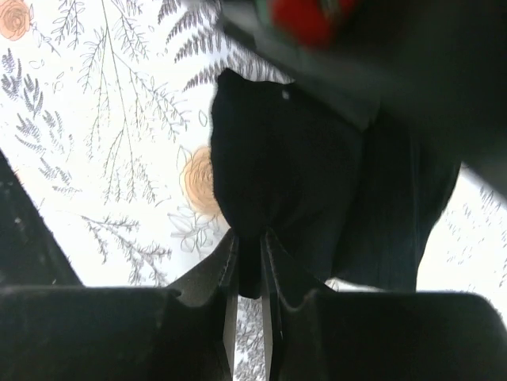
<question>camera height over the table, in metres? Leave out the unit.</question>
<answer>0.170</answer>
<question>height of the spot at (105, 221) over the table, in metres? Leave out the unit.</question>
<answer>0.000</answer>
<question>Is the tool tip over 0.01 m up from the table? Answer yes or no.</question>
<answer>yes</answer>
